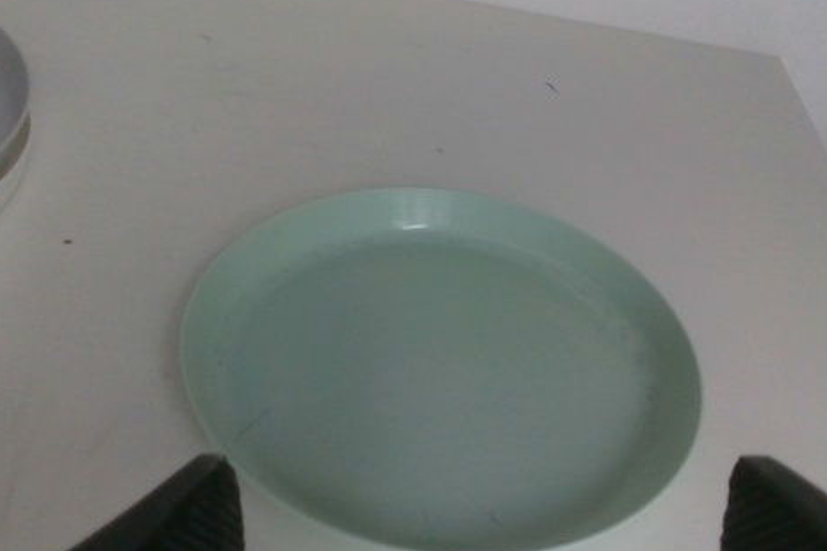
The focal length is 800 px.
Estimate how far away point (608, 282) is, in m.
0.351
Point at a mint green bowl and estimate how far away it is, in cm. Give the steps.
Pixel: (439, 357)
Opposite edges: (187, 308), (694, 435)
Apparent size = √((694 - 187)² + (435 - 308)²) = 523 px
True size ≈ 19.0 cm
Distance from the camera = focal length × true size / apparent size = 800 × 19.0 / 523 = 29.1 cm
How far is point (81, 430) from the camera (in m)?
0.270
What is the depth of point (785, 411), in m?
0.325
